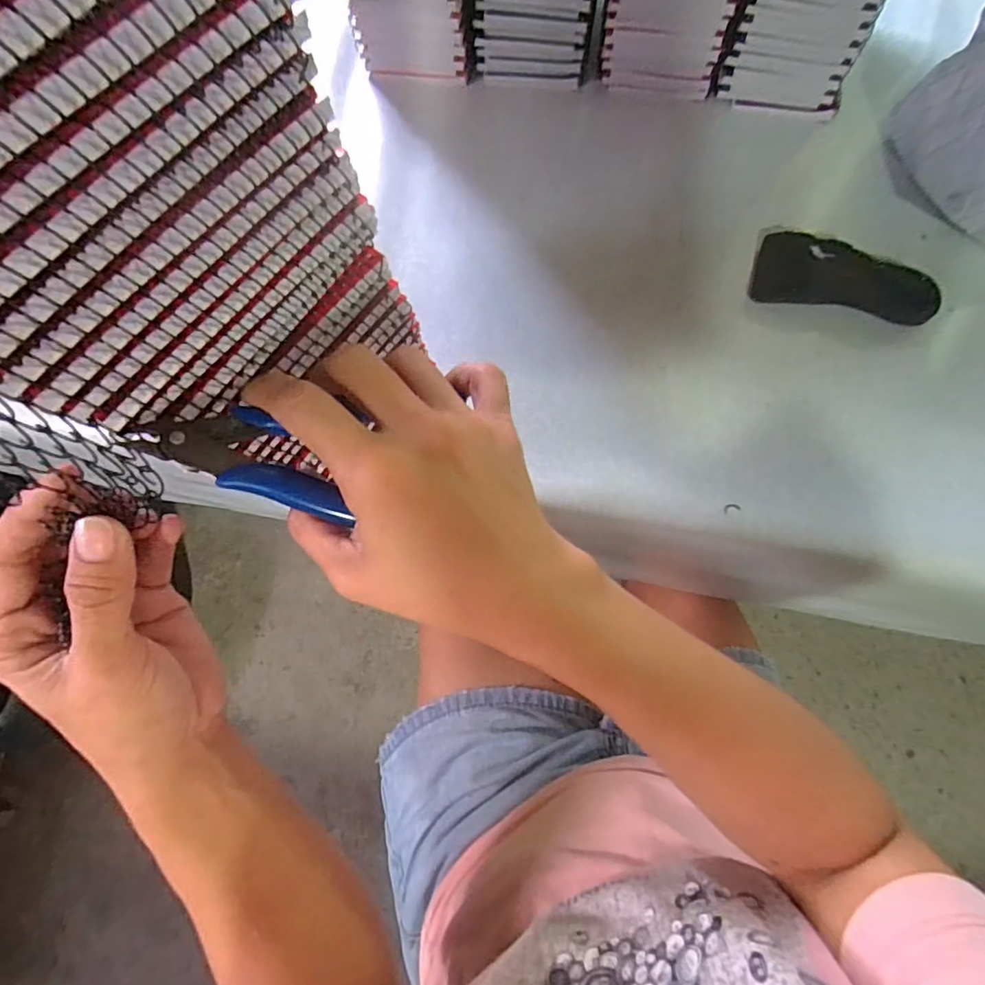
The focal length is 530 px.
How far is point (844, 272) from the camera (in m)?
0.363
